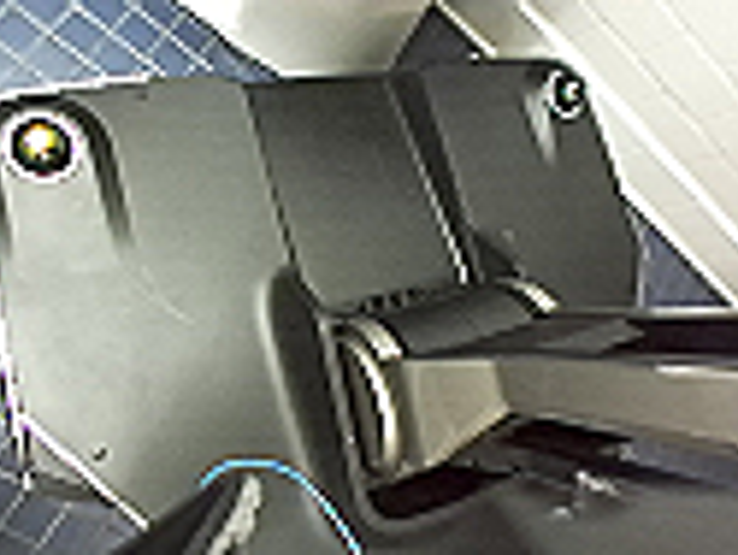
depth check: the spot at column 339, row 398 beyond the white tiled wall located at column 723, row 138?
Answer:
no
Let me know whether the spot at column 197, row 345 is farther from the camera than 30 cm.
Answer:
yes
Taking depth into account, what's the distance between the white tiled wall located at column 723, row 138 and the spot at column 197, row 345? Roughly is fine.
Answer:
90 cm
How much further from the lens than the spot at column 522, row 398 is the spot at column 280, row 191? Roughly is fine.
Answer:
23 cm
